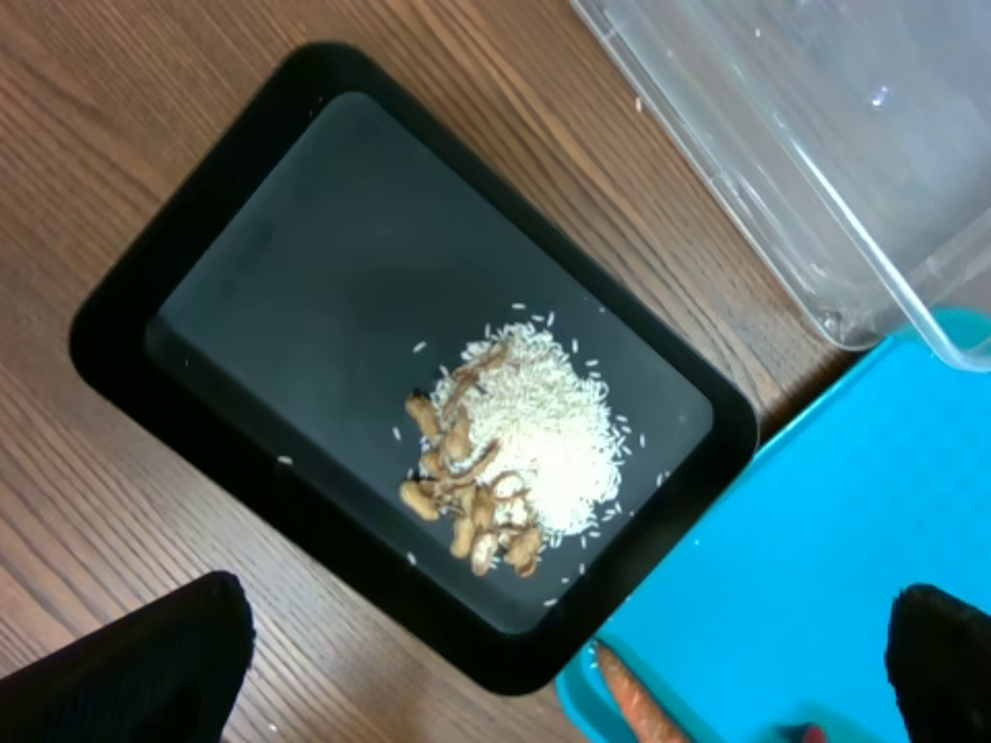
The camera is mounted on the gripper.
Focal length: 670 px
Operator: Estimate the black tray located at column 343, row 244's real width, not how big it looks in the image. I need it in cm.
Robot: Looks like 26.9cm.
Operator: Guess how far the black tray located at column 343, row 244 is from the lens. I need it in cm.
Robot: I'd estimate 32.5cm.
